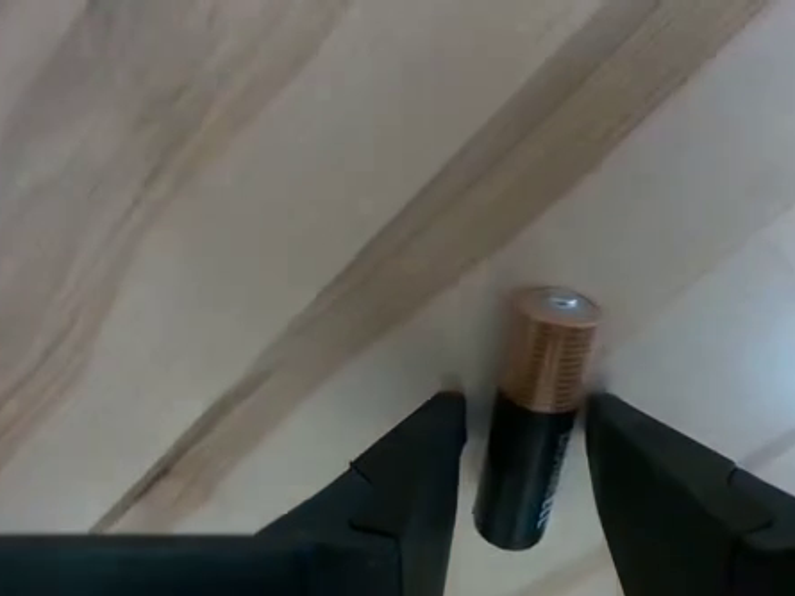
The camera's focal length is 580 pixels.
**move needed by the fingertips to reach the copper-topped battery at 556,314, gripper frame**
Right: 0.004 m, up: 0.028 m, back: 0.015 m

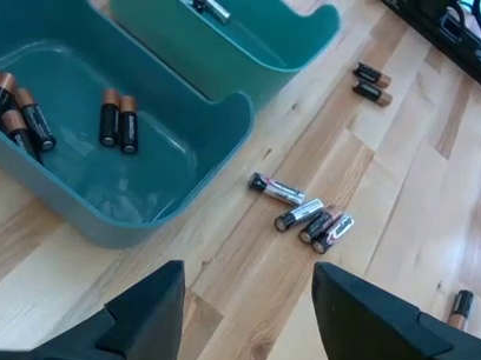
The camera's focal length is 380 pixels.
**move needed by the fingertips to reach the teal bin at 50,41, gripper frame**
Left: 0.149 m, up: 0.084 m, forward: 0.247 m

